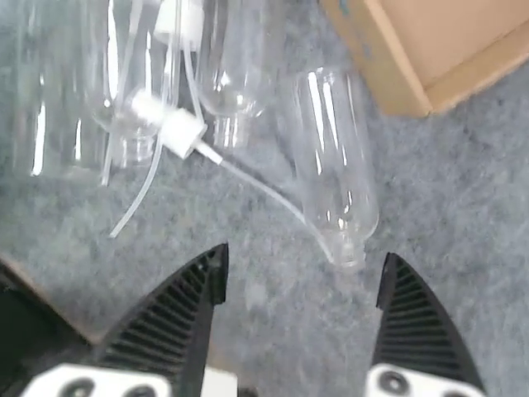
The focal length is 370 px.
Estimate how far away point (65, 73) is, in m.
0.214
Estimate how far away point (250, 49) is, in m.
0.218
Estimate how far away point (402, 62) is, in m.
0.172
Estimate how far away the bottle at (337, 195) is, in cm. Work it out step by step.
Actual span: about 12.5 cm
Edge pixels: (319, 69), (347, 265)
Span in pixels = sqrt((347 - 319)^2 + (265 - 69)^2) = 198 px
Distance from the camera = focal length * actual span / span in pixels = 370 * 12.5 / 198 = 23.4 cm
